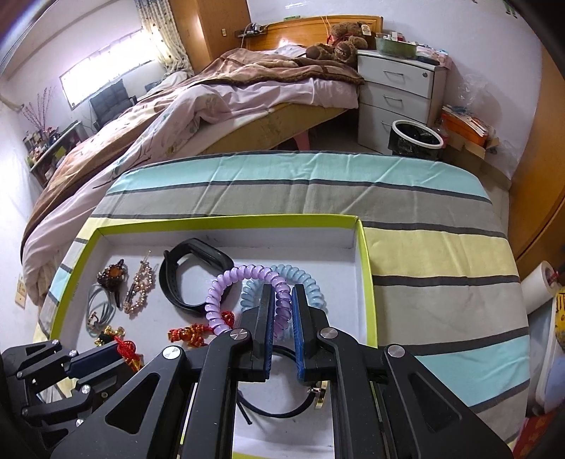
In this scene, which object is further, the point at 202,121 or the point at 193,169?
the point at 202,121

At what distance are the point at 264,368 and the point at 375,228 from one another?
144 mm

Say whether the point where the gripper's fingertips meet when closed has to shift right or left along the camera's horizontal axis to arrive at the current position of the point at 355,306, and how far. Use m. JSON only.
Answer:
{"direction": "right", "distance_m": 0.048}

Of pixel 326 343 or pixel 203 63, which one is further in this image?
pixel 203 63

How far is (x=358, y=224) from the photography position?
0.443 feet

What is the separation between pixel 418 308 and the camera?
0.123m

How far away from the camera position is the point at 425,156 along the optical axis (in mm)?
688

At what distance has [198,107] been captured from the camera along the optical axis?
0.561 metres

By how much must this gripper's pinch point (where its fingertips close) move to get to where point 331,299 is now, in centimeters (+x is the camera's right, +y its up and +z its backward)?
(3.3, -0.5, -1.0)

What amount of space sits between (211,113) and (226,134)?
96 millimetres

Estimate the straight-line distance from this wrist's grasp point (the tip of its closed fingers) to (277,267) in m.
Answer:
0.029

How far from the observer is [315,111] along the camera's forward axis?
32.93 inches

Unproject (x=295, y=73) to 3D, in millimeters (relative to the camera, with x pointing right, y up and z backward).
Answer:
(64, 728, -767)

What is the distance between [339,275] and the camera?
5.83 inches

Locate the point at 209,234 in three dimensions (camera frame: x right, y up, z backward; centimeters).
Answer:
(-5.8, 0.2, -16.9)

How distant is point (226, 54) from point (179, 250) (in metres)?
2.174

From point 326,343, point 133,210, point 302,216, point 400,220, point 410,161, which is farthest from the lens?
point 133,210

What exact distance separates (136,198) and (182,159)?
0.088m

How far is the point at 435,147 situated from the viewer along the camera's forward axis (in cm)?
65.1

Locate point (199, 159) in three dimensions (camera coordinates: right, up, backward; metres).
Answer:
(-0.114, 0.108, -0.275)

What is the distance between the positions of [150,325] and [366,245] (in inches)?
6.69

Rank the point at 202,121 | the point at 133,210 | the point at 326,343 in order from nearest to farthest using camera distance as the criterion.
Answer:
the point at 326,343 → the point at 133,210 → the point at 202,121

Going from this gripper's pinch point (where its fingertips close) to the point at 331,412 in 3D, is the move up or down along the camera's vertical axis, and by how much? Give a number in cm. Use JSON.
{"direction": "down", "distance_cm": 6.5}

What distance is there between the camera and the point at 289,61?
89.5 centimetres

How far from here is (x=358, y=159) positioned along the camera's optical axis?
0.223 meters

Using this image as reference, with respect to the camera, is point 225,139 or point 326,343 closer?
point 326,343

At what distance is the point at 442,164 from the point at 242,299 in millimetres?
267
